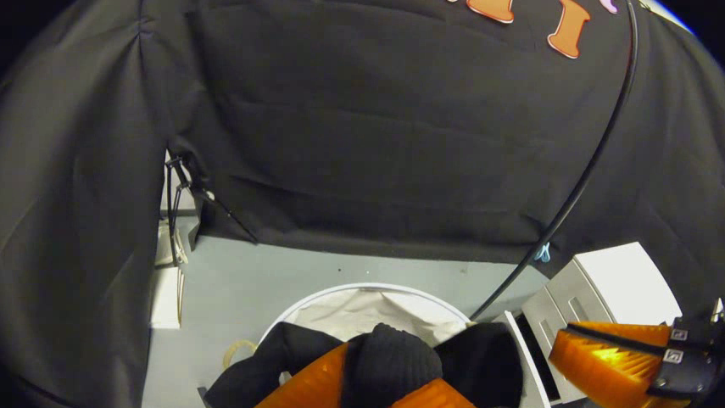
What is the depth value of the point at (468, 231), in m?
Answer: The distance between the lens and the point at (468, 231) is 0.990 m.
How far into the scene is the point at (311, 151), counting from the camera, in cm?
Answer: The estimated depth of the point at (311, 151) from the camera is 77.2 cm.
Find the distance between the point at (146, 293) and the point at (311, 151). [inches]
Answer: The straight-line distance between the point at (146, 293) and the point at (311, 151) is 28.6 in.
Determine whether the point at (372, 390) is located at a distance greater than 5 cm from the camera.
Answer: Yes.
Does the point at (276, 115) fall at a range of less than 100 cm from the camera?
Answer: Yes.
